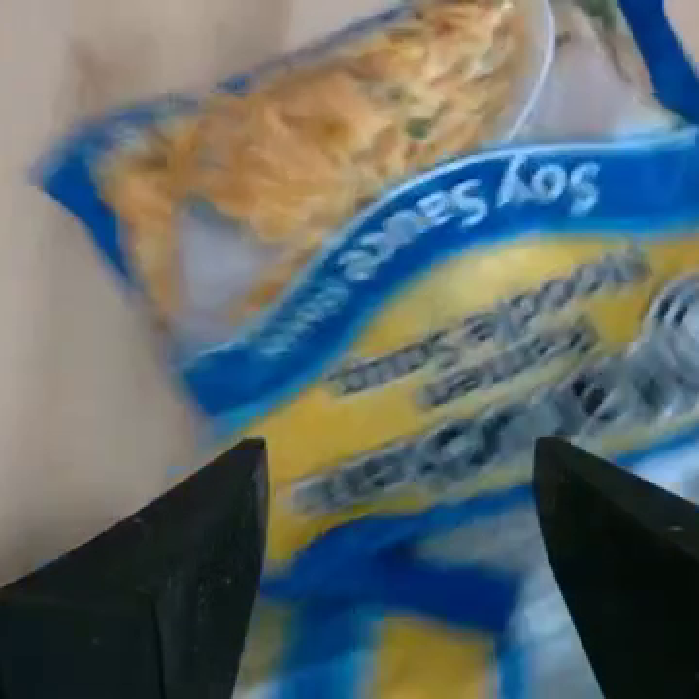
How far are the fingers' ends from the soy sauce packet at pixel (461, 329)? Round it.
approx. 1 inch

